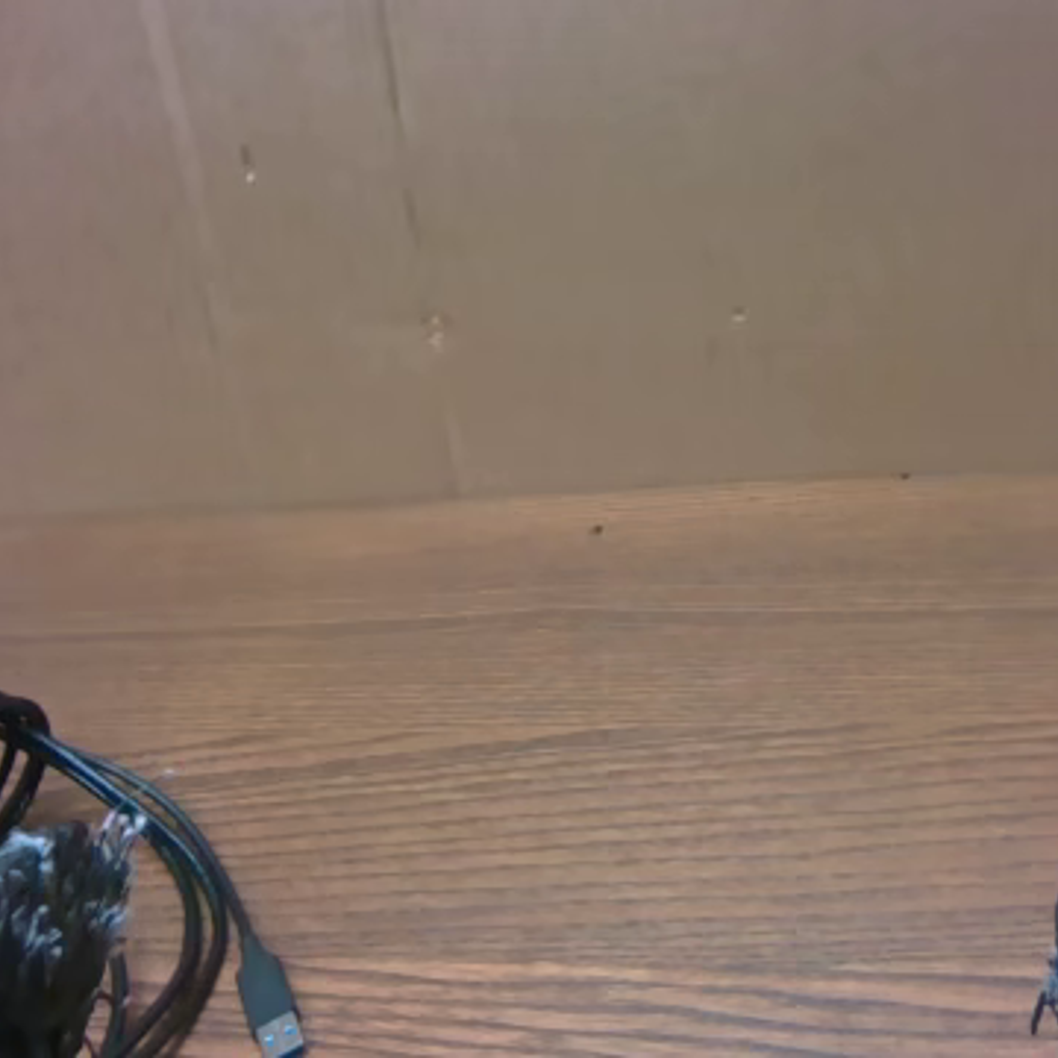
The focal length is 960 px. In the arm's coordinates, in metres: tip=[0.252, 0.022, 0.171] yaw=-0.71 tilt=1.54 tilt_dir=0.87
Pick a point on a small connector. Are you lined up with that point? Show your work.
Small connector: pixel (271, 1015)
Spot straight below the gripper: below the picture
Offset right in the picture ~ -0.120 m
Offset up in the picture ~ 0.124 m
Picture right, in the arm's axes = (cos(yaw), sin(yaw)) = (cos(-0.71), sin(-0.71)) = (0.758, -0.652)
Picture up, in the arm's axes = (-sin(yaw), cos(yaw)) = (0.652, 0.758)
Move = offset right * picture right + offset up * picture up = -0.120 * (0.758, -0.652) + 0.124 * (0.652, 0.758) = (-0.010, 0.172) m
New position = tip + move = (0.252, 0.022) + (-0.010, 0.172) = (0.242, 0.194) m
Length of the move = sqrt((-0.010)**2 + 0.172**2) = 0.172 m
Lined up (within 0.02 m)? 0.172 >= 0.02, so no
